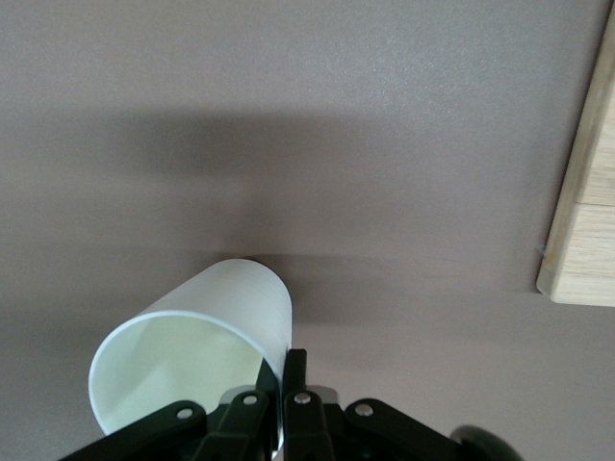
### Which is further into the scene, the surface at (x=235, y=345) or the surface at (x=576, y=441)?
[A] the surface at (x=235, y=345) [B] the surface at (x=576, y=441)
B

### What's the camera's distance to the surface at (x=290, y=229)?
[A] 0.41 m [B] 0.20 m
B

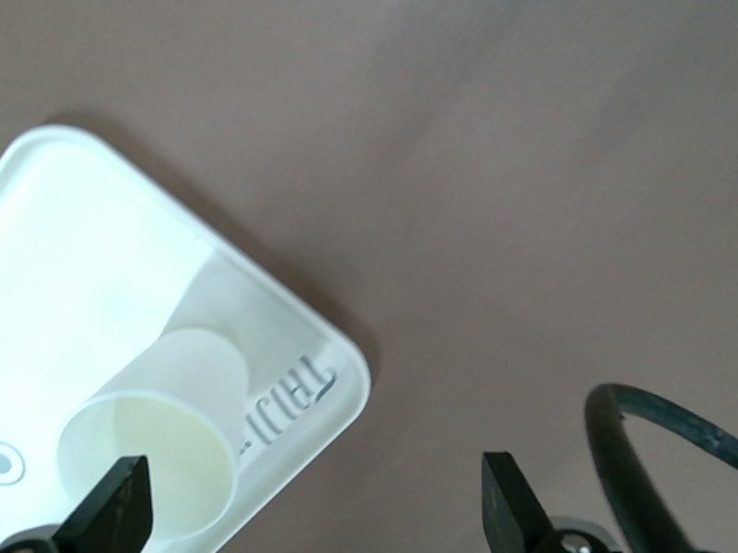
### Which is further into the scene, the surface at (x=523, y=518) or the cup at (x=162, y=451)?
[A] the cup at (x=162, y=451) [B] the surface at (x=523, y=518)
A

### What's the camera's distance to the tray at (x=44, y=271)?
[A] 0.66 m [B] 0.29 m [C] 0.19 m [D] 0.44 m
B

